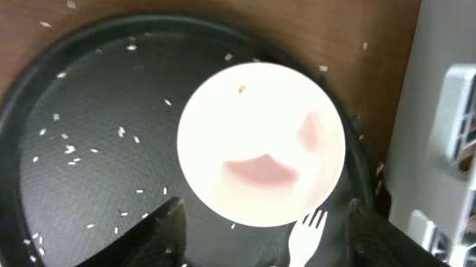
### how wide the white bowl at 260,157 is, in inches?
About 4.8 in across.

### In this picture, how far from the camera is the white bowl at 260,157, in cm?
About 22.7 cm.

